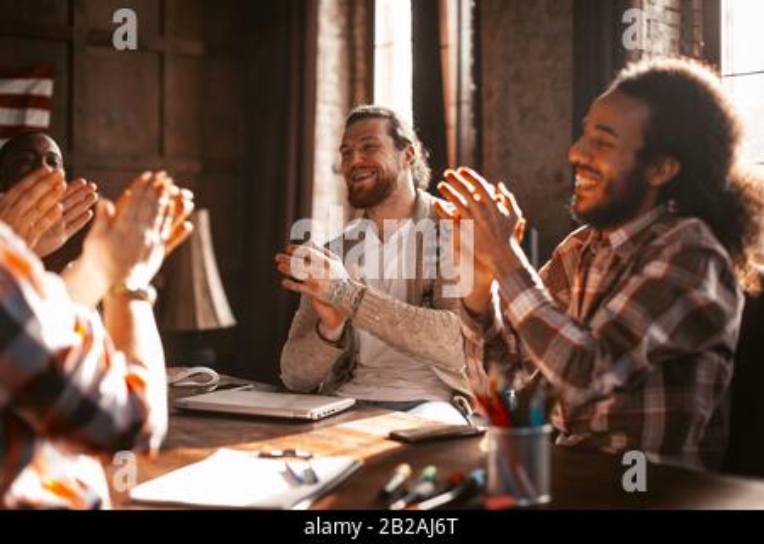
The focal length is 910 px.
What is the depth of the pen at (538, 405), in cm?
122.4
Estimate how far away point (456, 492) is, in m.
1.248
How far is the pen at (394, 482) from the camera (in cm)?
130.1
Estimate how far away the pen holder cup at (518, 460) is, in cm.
121.9
